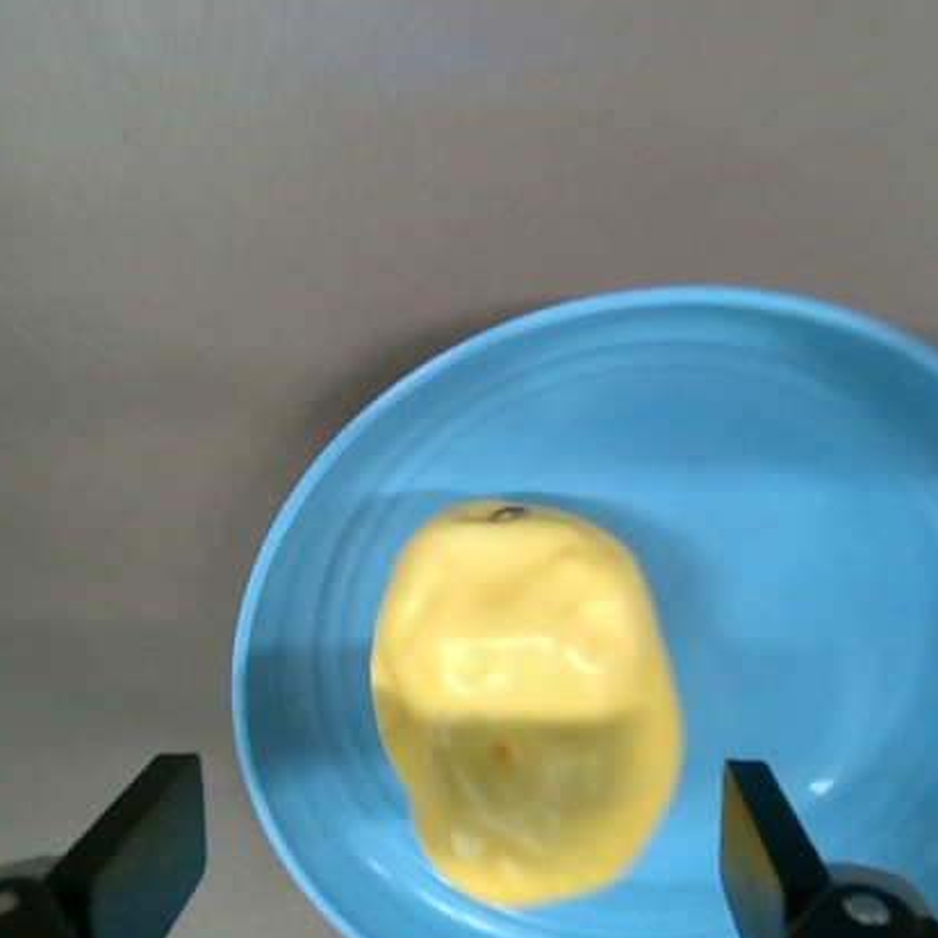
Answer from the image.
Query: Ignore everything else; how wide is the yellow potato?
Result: Approximately 60 mm.
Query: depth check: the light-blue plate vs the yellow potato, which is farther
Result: The light-blue plate.
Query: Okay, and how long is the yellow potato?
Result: Approximately 84 mm.
